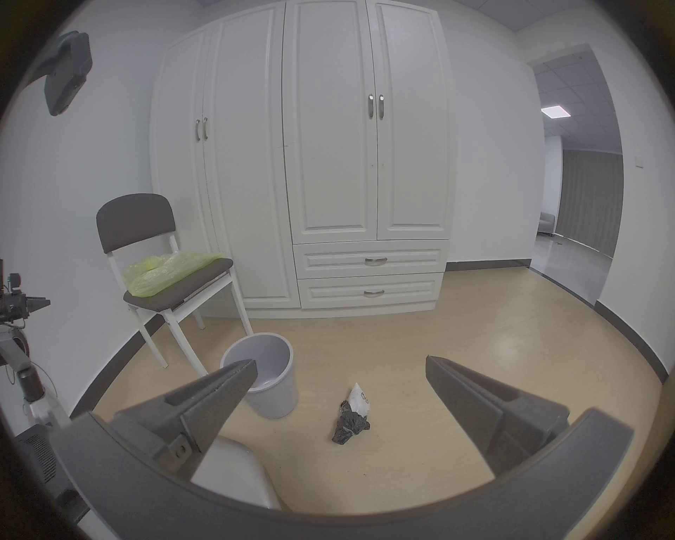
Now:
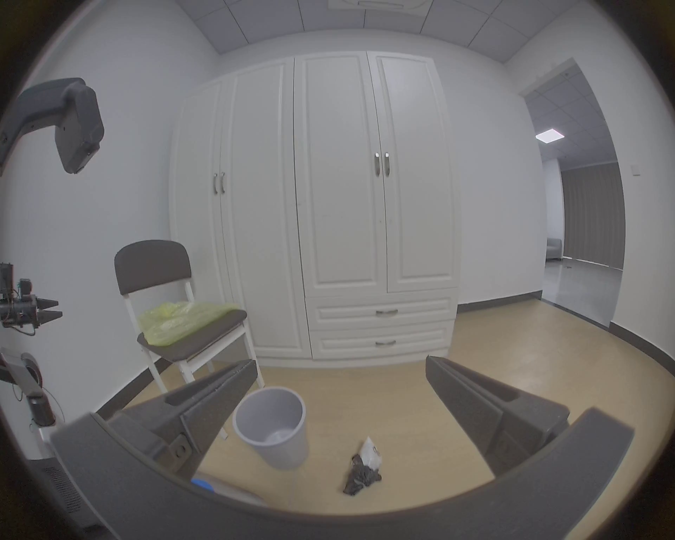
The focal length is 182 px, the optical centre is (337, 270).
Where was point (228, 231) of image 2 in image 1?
[212, 179]
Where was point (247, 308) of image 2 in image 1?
[234, 257]
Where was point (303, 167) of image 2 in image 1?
[292, 108]
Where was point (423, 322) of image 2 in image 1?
[412, 273]
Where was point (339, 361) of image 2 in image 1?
[328, 311]
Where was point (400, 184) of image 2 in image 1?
[394, 128]
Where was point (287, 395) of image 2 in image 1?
[275, 340]
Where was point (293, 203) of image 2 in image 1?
[280, 145]
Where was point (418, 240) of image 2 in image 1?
[410, 187]
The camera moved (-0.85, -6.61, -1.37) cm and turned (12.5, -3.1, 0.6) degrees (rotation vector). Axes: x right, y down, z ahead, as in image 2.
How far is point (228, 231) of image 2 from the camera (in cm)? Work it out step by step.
Match in image 1: (212, 179)
Lens distortion: too large to triangulate
Estimated depth ≈ 81.5 cm
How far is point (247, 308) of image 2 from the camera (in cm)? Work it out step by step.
Match in image 1: (234, 257)
Lens distortion: too large to triangulate
Estimated depth ≈ 89.7 cm
